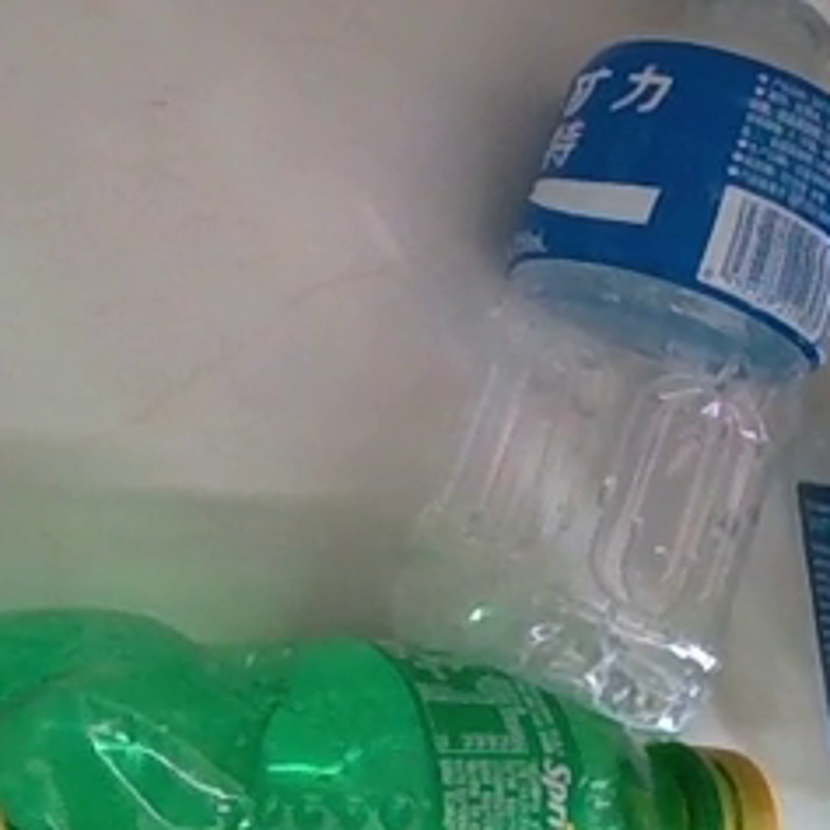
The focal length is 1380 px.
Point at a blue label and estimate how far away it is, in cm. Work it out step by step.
Location: (698, 169)
Opposite edges: (673, 283), (747, 57)
Size in pixels = sqrt((747 - 673)**2 + (283 - 57)**2) = 238 px
Actual size ~ 4.4 cm
Distance = focal length * actual size / size in pixels = 1380 * 4.4 / 238 = 25.5 cm
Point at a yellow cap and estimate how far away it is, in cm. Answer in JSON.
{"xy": [754, 810], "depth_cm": 27.1}
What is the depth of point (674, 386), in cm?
24.3
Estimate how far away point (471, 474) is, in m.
0.256
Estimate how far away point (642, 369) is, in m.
0.247
